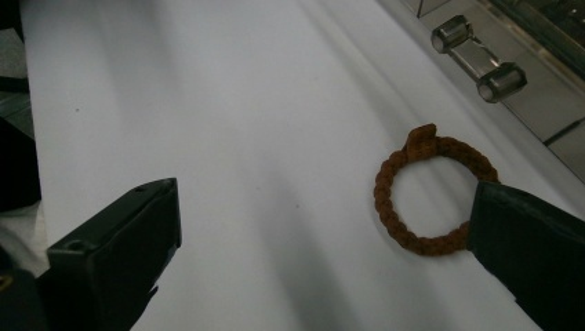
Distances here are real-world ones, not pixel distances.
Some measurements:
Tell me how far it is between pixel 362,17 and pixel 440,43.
8.2cm
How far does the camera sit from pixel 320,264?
13.4cm
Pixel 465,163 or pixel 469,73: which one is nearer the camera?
pixel 469,73
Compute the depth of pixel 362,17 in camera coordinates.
17.7cm
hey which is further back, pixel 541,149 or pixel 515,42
pixel 541,149
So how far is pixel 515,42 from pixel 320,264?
10.8cm
